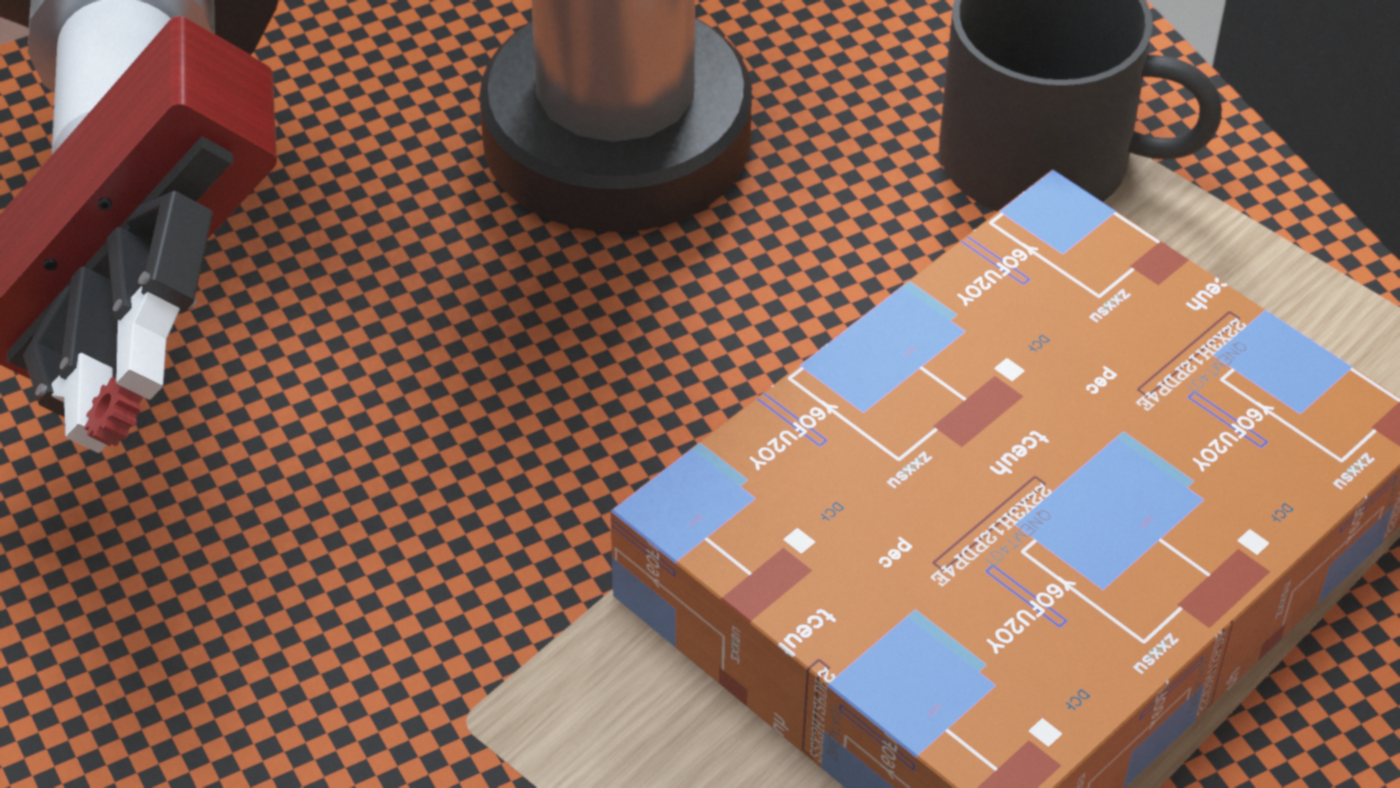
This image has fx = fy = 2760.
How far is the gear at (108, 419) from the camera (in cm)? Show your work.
Real size: about 2.0 cm
Opposite edges: (95, 439), (128, 389)
Size in pixels = sqrt((128 - 95)^2 + (439 - 389)^2) = 60 px
Depth = focal length * real size / size in pixels = 2760 * 2.0 / 60 = 92.0 cm
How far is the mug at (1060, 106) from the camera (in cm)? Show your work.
Real size: about 12.1 cm
Opposite edges: (942, 106), (1221, 106)
Size in pixels = 1221 - 942 = 279 px
Depth = focal length * real size / size in pixels = 2760 * 12.1 / 279 = 119.7 cm
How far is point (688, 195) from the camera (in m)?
1.21
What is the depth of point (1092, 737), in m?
0.98
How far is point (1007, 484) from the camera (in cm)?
105.6
